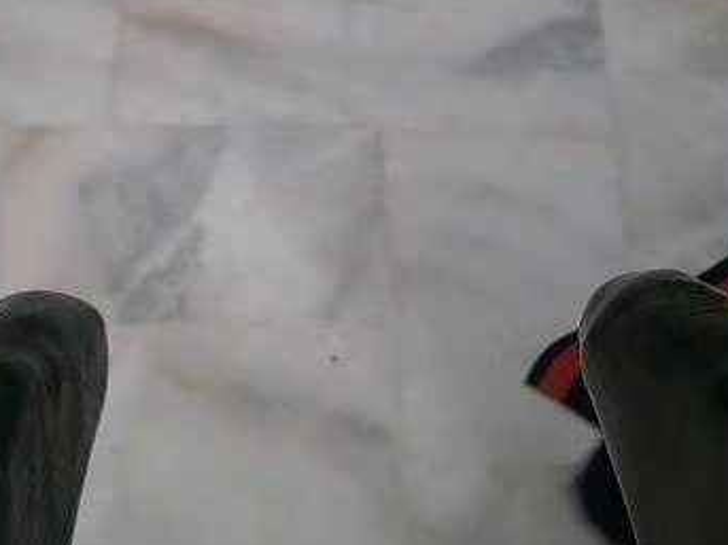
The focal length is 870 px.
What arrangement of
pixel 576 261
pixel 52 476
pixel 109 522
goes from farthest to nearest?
pixel 576 261 > pixel 109 522 > pixel 52 476

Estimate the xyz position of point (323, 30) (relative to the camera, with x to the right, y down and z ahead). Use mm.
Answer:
(-48, -281, 995)

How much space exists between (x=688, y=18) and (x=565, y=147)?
25.8 cm

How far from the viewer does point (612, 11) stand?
1055 mm

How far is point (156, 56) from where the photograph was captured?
95.6cm

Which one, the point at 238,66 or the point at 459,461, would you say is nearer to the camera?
the point at 459,461

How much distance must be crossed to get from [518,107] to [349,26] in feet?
0.714

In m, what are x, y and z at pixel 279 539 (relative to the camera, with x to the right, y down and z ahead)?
(-0.076, 0.237, 0.748)

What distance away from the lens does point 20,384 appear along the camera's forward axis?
7.0 cm

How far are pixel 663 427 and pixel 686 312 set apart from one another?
0.012 metres

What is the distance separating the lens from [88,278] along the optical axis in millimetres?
830

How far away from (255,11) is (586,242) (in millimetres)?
460

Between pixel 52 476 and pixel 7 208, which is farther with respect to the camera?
pixel 7 208

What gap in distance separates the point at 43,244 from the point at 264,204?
229mm

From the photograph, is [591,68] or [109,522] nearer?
[109,522]

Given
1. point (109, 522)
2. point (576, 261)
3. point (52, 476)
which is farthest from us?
point (576, 261)

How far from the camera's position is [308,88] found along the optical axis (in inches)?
37.78

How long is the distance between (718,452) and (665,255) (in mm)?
906

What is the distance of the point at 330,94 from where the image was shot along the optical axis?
958 mm

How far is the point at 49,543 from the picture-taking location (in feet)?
0.251

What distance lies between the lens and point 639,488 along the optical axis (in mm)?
94

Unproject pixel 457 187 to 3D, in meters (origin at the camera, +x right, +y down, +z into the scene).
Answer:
(0.098, -0.090, 0.925)

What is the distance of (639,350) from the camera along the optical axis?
91 mm
